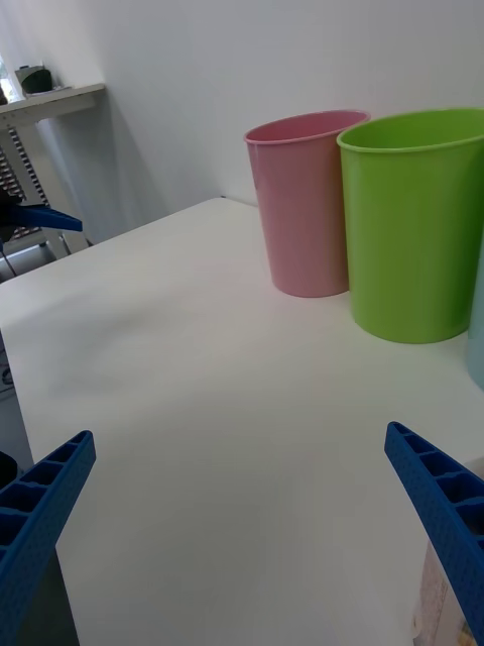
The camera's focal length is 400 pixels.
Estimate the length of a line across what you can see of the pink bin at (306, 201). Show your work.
Real size ≈ 26.4 cm
Opposite edges: (304, 115), (339, 292)
Size in the image = √((339 - 304)² + (292 - 115)²) = 180 px
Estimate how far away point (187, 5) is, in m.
0.831
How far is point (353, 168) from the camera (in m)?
0.391
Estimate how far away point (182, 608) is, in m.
0.283
